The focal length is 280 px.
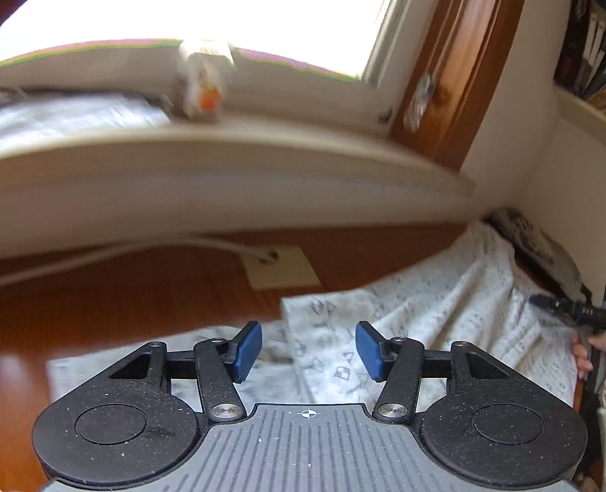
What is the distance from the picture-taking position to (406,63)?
352 millimetres

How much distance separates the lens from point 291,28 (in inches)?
10.82

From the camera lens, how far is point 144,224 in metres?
0.229

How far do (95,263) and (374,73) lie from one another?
43.5 centimetres

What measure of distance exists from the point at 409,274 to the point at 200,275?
0.217 metres

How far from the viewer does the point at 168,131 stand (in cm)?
16.6

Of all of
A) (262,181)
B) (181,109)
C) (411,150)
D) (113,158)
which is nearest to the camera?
(113,158)

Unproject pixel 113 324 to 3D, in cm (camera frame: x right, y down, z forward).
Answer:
(-14.2, 4.6, 16.5)

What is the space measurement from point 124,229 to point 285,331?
0.173m

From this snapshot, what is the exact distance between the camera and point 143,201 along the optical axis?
0.709ft

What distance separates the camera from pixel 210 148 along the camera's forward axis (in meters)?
0.183

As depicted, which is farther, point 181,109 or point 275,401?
point 181,109

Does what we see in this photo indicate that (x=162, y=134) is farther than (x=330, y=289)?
No

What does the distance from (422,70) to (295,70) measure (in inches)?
8.31

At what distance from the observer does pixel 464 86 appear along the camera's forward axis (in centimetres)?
31.1

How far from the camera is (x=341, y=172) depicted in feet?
0.865

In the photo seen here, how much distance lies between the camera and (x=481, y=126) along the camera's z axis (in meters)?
0.385

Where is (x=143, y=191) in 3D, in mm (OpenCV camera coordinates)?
(-145, -60, 210)

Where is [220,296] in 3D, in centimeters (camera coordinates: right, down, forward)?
(-7.4, 2.9, 22.2)

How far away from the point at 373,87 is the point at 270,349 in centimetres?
38.8

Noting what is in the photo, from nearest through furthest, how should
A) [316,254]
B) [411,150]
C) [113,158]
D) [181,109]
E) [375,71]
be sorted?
1. [113,158]
2. [181,109]
3. [316,254]
4. [375,71]
5. [411,150]

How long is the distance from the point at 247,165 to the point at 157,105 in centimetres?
10.5

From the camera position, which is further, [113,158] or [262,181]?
[262,181]
